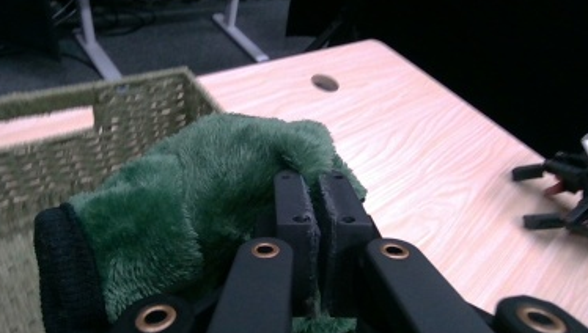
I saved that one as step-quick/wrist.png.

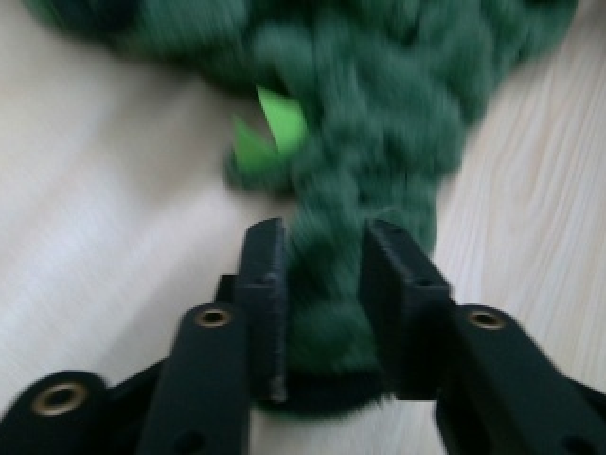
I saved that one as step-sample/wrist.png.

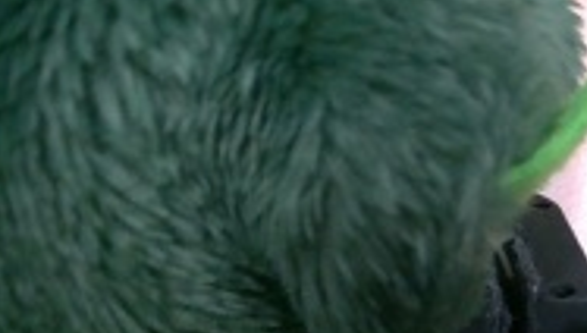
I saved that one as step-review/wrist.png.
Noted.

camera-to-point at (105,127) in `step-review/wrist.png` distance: 7 centimetres.
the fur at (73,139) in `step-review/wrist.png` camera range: 7 centimetres.
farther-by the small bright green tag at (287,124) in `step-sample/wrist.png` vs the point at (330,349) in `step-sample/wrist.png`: 4 centimetres.
